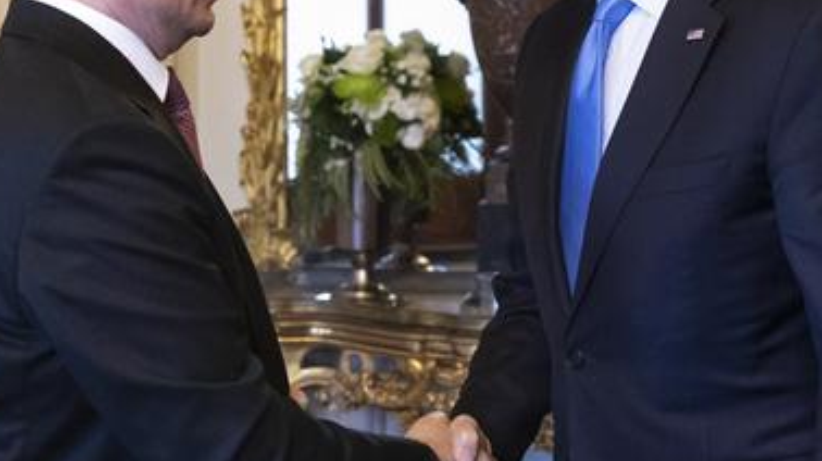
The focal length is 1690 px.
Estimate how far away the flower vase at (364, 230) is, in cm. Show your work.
Edge pixels: (353, 157), (387, 306)
True size ≈ 38.2 cm
Apparent size = √((387 − 353)² + (306 − 157)²) = 153 px
Distance from the camera = focal length × true size ÷ apparent size = 1690 × 38.2 ÷ 153 = 421.9 cm
